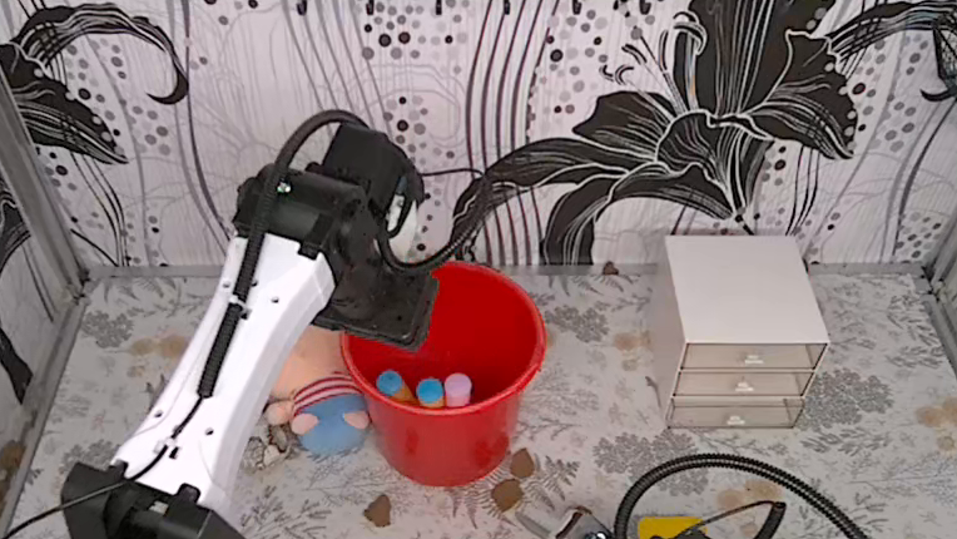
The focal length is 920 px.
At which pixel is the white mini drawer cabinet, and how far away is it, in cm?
(740, 335), 97.2 cm
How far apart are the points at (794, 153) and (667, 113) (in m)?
0.183
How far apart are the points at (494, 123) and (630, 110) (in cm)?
16.4
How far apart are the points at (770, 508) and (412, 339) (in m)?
0.311
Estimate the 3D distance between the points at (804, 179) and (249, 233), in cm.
83.6
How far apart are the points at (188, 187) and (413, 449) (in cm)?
46.6
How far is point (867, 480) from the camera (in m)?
1.029
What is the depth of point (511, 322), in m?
0.952
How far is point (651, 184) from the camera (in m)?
1.172
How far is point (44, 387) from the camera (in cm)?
118.1
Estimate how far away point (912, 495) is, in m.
1.015
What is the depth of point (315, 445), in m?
1.010
